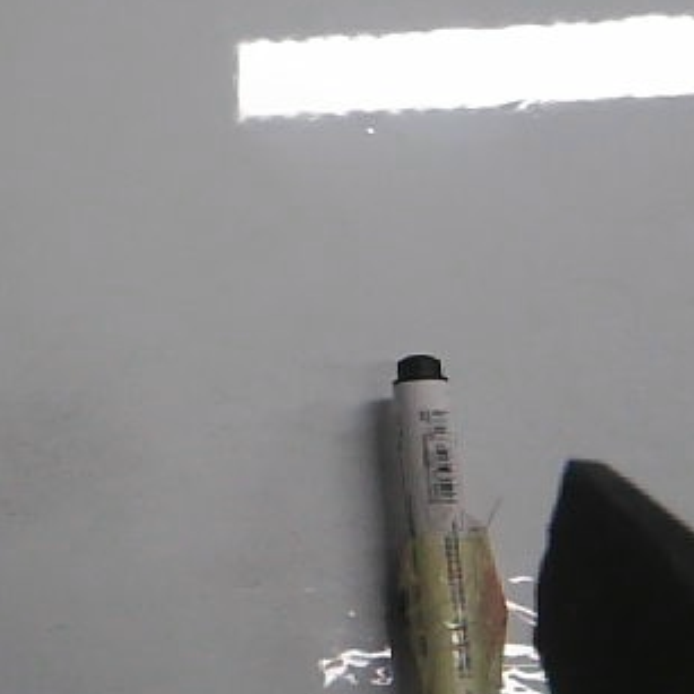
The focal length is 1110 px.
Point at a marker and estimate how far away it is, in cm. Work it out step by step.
Position in the image: (448, 566)
Endpoints: (404, 584), (496, 572)
Span in pixels = √((496 - 404)² + (584 - 572)²) = 93 px
True span ≈ 2.7 cm
Distance from the camera = focal length · true span / span in pixels = 1110 · 2.7 / 93 = 32.2 cm
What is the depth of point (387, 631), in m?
0.321
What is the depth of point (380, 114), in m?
0.370
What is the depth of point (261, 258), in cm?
35.3
